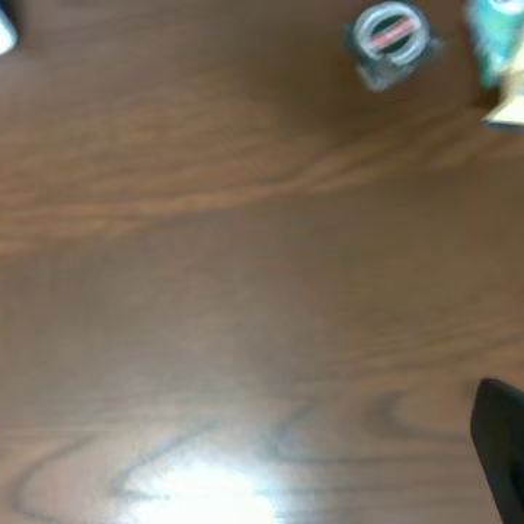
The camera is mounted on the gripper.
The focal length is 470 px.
wrist-cam end effector alignment to the green packet:
22.7 cm to the right, 8.4 cm up
depth at the green packet:
39.1 cm
